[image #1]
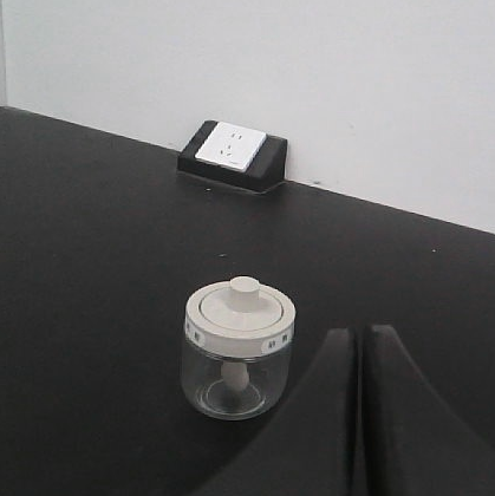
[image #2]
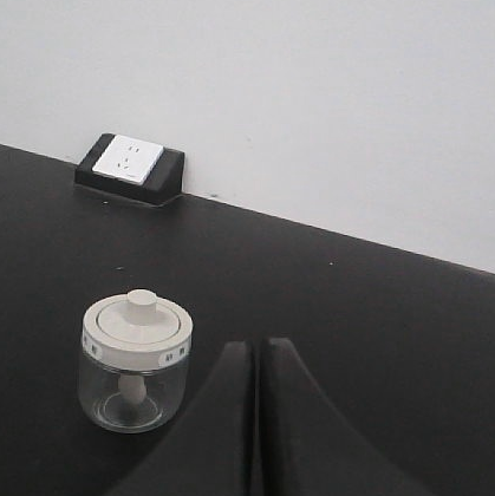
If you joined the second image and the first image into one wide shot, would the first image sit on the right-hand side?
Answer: no
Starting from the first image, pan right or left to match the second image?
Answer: right
